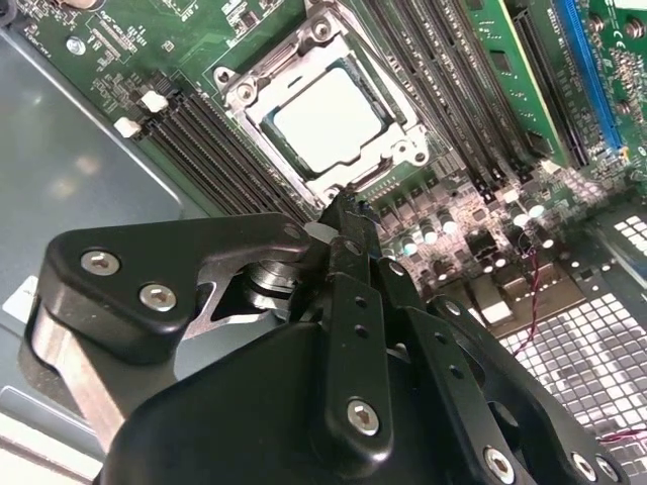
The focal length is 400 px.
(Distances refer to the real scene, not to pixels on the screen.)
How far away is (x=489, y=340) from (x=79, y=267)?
98 millimetres

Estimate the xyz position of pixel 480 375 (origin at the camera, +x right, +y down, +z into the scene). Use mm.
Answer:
(40, 34, 101)

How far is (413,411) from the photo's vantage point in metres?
0.08

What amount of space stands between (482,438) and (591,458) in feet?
0.10

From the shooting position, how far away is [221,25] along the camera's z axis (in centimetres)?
18.2

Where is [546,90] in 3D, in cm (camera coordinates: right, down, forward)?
(10.7, -7.1, 18.8)

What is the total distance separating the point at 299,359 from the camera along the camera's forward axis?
0.08 metres

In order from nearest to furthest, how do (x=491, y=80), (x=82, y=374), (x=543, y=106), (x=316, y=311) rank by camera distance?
(x=82, y=374), (x=316, y=311), (x=543, y=106), (x=491, y=80)

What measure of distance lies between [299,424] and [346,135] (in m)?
0.16

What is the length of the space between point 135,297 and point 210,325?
0.03 meters

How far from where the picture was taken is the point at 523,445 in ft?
0.29

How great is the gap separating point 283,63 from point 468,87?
0.295 ft

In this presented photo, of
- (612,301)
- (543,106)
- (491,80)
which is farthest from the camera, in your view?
(612,301)

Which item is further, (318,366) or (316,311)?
(316,311)

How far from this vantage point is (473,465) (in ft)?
0.20

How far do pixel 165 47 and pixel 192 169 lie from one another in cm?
6.1

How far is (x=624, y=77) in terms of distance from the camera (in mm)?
163

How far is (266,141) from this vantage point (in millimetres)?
207

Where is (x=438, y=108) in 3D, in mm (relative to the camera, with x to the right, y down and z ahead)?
(59, -66, 201)

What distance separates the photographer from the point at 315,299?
10.0 centimetres

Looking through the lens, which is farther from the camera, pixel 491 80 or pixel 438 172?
pixel 438 172

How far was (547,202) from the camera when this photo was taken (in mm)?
232

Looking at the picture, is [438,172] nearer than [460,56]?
No
